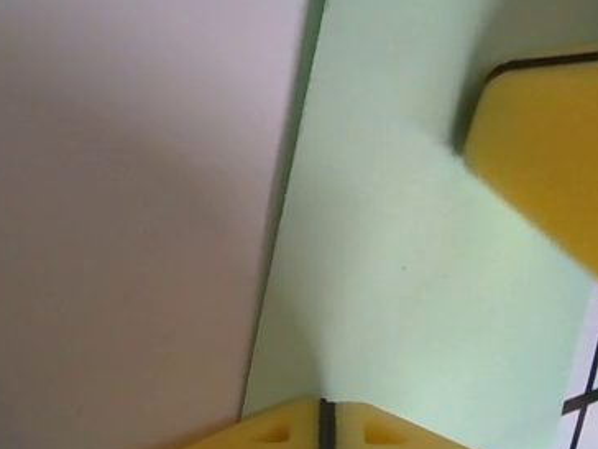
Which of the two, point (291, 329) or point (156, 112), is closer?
point (156, 112)

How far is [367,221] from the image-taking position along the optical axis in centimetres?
9.3

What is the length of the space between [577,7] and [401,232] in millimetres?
54

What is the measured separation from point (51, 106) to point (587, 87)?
65 mm

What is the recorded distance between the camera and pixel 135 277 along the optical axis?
0.234 feet

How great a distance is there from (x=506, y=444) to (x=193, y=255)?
9.5 cm

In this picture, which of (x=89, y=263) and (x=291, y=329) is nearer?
(x=89, y=263)

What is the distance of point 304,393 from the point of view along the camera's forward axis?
94 millimetres

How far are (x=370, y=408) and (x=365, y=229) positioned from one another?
24 millimetres

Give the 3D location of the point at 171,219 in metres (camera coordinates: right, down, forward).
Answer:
(-0.014, -0.001, 0.072)

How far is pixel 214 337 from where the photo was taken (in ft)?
0.264

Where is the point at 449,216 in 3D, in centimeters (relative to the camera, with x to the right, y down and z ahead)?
(2.4, -0.1, 10.5)

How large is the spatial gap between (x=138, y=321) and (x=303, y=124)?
0.100 feet

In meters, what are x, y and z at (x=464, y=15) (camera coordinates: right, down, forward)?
(0.024, -0.031, 0.094)

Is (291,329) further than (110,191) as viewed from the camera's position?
Yes

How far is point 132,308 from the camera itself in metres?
0.072

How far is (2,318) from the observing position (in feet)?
0.208

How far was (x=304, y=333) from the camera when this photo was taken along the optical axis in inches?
3.56

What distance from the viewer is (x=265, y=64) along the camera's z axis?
74 mm

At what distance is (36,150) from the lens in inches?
2.40

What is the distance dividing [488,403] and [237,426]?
66 mm
